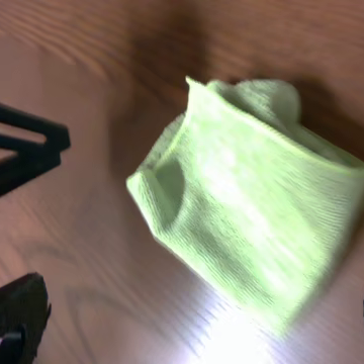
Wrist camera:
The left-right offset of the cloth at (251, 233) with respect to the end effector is 1.2 inches to the right.
